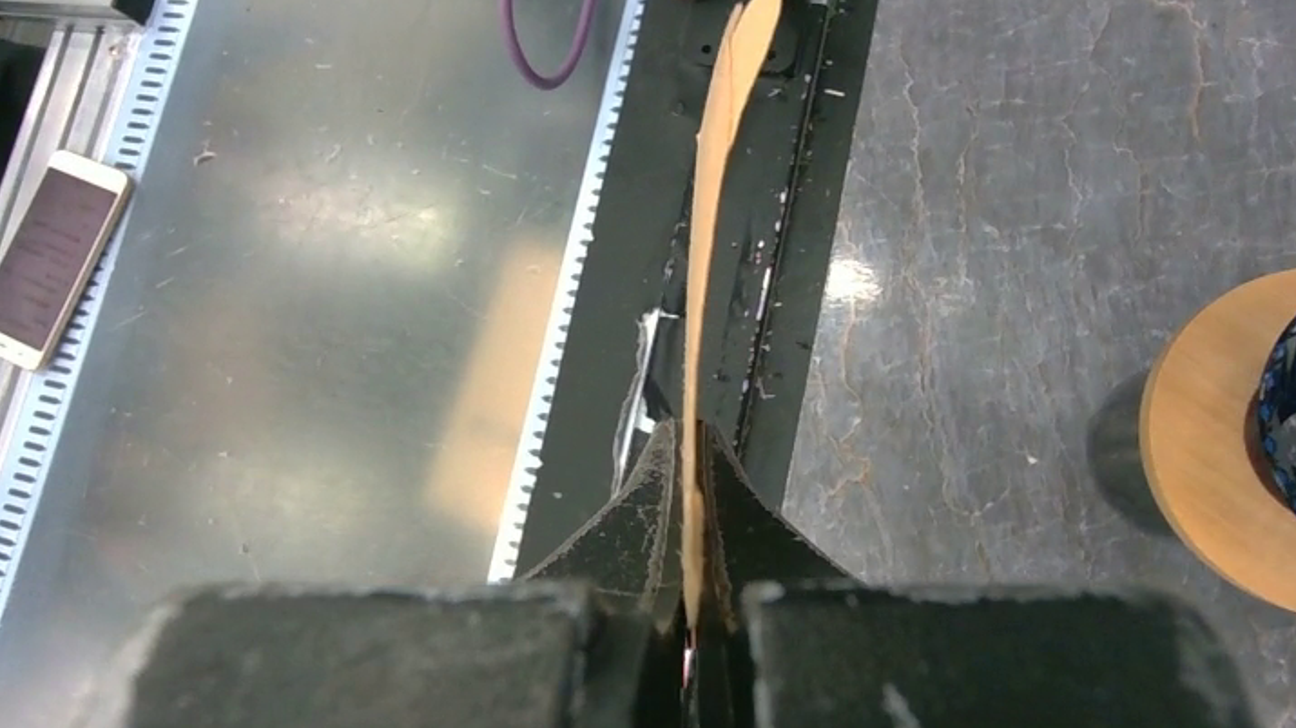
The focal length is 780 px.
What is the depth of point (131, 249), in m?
0.552
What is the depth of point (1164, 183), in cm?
41.9
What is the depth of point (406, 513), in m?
0.474
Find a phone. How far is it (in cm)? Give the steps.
Location: (48, 259)
Edge pixels: (1, 357), (99, 161)
Size in pixels = √((99 - 1)² + (357 - 161)²) = 219 px
Actual size ≈ 15.5 cm
Depth = focal length · actual size / size in pixels = 780 · 15.5 / 219 = 55.2 cm
